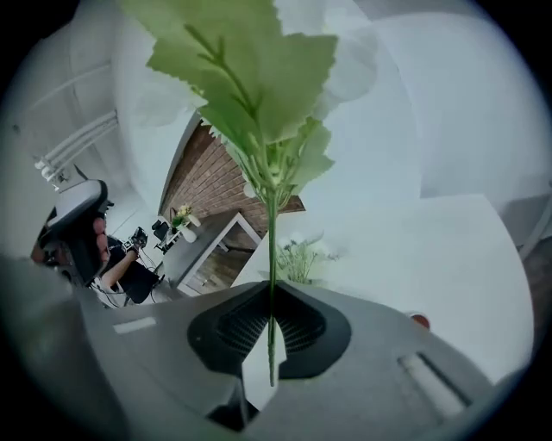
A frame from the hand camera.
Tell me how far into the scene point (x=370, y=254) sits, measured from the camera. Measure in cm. I'd say 26.3 centimetres.
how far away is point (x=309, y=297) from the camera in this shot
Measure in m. The depth is 0.073 metres.
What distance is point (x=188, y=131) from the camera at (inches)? 24.0 inches or so.
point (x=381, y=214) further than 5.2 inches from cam yes
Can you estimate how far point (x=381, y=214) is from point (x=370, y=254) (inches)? Looks like 5.4 inches.
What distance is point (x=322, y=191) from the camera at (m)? Looks like 0.419 metres.
